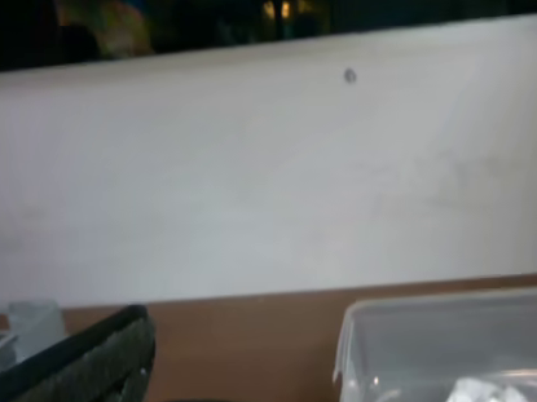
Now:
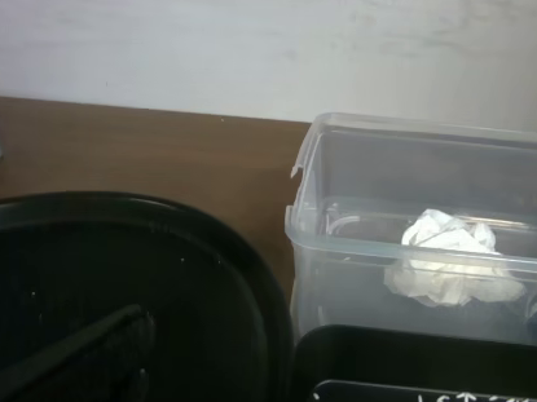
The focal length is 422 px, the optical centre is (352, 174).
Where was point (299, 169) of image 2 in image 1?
[339, 373]
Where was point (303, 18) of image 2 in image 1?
[324, 203]
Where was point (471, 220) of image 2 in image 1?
[503, 379]
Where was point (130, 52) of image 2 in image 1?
[182, 253]
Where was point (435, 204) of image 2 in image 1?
[466, 367]
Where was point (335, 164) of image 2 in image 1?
[370, 345]
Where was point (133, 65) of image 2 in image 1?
[185, 263]
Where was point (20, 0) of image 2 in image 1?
[95, 227]
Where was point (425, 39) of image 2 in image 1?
[430, 202]
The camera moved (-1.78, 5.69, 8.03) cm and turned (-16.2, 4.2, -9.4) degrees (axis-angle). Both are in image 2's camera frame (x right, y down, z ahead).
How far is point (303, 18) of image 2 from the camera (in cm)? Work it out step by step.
In image 1: (324, 203)
Lens distortion: small
With the camera's turn undone = (324, 203) rotated by (16.2, -4.2, 9.4) degrees = (297, 75)
Parallax in y = 75 − 18 = 57 px
Pixels from centre = 75 − 174 = -99 px
Depth = (focal length × move down − pixels from centre × move ahead) / parallax = (422 × 5.69 − (-99) × 8.03) / 57 = (2401.18 − (-794.97)) / 57 = 3196.15 / 57 = 56.1 cm
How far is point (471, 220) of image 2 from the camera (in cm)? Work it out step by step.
In image 1: (503, 379)
Lens distortion: small
With the camera's turn undone = (503, 379) rotated by (16.2, -4.2, 9.4) degrees = (435, 261)
Parallax in y = 261 − 220 = 41 px
Pixels from centre = 261 − 174 = 87 px
Depth = (focal length × move down − pixels from centre × move ahead) / parallax = (422 × 5.69 − 87 × 8.03) / 41 = (2401.18 − 698.61) / 41 = 1702.57 / 41 = 41.5 cm
